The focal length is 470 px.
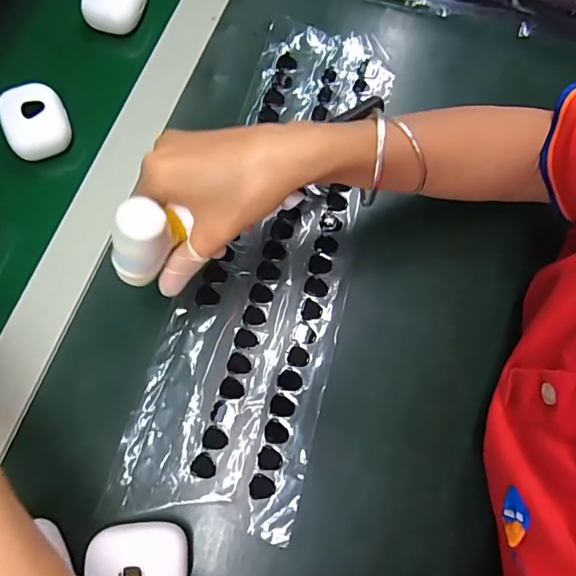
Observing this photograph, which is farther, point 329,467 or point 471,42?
point 471,42

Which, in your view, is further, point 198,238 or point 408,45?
point 408,45

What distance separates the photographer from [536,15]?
41.7cm

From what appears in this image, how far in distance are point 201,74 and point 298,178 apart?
0.675 ft

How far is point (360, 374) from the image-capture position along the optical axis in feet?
1.123

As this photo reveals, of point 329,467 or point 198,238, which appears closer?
point 198,238

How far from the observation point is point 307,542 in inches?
11.94

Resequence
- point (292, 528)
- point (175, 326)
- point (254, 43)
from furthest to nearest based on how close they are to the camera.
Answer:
point (254, 43) > point (175, 326) > point (292, 528)

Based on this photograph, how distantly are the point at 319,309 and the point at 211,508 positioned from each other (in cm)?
15.4

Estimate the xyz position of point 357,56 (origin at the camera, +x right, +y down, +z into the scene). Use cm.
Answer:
(6.1, -20.3, 41.0)

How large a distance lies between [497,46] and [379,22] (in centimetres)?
11.0

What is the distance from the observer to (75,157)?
1.356 feet

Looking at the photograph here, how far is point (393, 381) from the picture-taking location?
342 millimetres

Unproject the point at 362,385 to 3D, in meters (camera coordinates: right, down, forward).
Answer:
(0.054, 0.071, 0.341)

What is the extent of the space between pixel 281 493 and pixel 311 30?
37.5 centimetres

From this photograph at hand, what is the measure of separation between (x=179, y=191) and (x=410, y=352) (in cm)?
20.7

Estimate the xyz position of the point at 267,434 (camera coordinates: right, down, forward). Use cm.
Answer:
(-1.4, 10.1, 32.2)

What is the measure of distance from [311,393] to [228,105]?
24.9 centimetres

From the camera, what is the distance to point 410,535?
303 mm

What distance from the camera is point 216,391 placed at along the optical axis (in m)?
0.327

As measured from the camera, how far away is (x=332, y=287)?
0.353 m

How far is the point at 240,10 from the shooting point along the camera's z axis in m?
0.408

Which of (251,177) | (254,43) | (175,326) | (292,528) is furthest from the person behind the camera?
(254,43)
